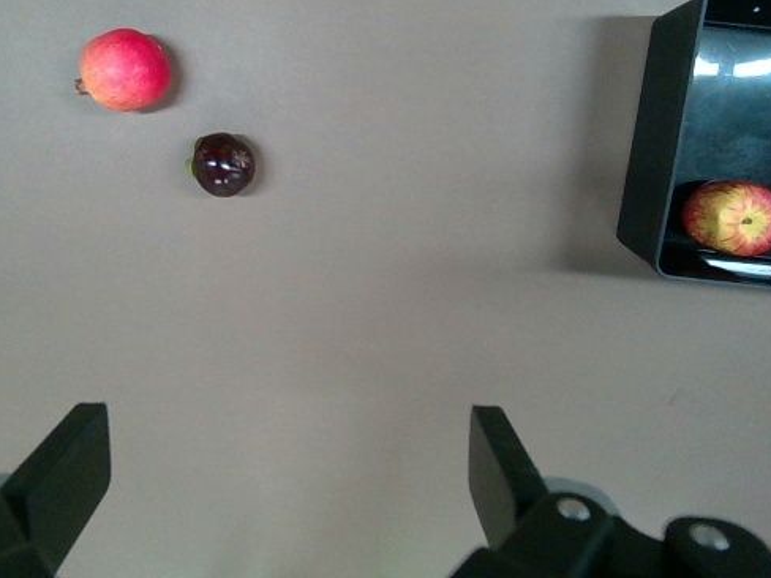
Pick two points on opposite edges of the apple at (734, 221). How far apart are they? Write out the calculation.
Real span ≈ 6.7 cm
Edge pixels: (734, 180), (734, 255)
Span in pixels = 255 - 180 = 75 px
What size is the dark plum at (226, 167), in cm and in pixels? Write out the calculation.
Real span ≈ 6.2 cm
Edge pixels: (199, 140), (246, 187)
Span in pixels = √((246 - 199)² + (187 - 140)²) = 66 px
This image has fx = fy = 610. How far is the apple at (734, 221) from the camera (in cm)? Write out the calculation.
Depth = focal length · real span / span in pixels = 610 · 6.7 / 75 = 54.5 cm
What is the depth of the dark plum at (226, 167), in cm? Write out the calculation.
Depth = focal length · real span / span in pixels = 610 · 6.2 / 66 = 57.3 cm
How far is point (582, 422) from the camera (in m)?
0.64
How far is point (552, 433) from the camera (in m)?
0.65
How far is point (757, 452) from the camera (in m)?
0.64
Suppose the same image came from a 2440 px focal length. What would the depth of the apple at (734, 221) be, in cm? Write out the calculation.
Depth = focal length · real span / span in pixels = 2440 · 6.7 / 75 = 218.0 cm
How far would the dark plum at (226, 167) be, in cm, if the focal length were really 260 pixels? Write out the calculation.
Depth = focal length · real span / span in pixels = 260 · 6.2 / 66 = 24.4 cm
